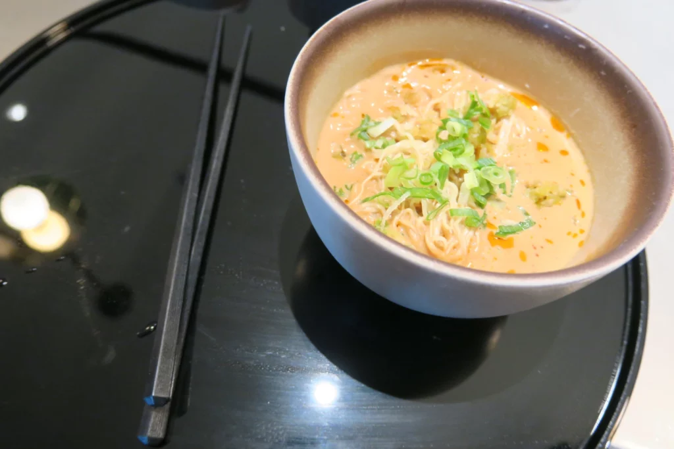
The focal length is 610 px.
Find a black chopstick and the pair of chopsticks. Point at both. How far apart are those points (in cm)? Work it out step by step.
Black chopstick: pixel (205, 207), depth ≈ 29.3 cm
Pair of chopsticks: pixel (189, 249), depth ≈ 28.0 cm
Offset in the image plane ≈ 2.0 cm
Depth offset = 29.3 - 28.0 = 1.3 cm
Distance = sqrt(offset in the image plane^2 + depth offset^2) = sqrt(2.0^2 + 1.3^2) = 2.4 cm
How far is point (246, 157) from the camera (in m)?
0.32
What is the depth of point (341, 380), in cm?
25.9
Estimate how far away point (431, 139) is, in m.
0.29
